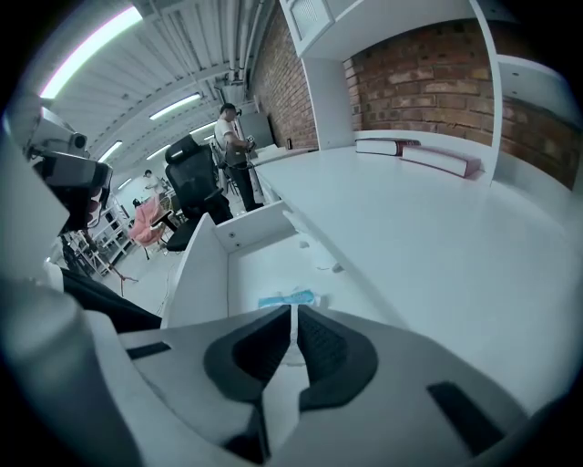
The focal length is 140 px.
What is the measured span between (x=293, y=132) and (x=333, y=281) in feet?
6.17

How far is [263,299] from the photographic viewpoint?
202 millimetres

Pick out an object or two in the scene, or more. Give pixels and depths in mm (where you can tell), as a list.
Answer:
- drawer (204, 274): 188 mm
- person (230, 137)

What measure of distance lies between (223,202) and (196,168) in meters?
0.44

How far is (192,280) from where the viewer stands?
15.6 centimetres

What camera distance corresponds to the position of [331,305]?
0.18 m

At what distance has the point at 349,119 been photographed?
59.9 centimetres

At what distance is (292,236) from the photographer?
0.32 metres

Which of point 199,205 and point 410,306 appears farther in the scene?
point 199,205

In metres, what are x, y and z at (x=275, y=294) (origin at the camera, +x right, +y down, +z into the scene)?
(-0.030, 0.094, 0.214)

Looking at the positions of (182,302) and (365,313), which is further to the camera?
(365,313)

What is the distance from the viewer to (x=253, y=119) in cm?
194.3

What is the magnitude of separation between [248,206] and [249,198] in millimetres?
130

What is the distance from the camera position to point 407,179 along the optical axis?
0.497ft

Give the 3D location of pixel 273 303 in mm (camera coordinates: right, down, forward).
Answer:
(-30, 99, 192)

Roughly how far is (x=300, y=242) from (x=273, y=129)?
104.75 inches

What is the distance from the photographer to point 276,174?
32.5 centimetres

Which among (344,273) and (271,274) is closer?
(344,273)
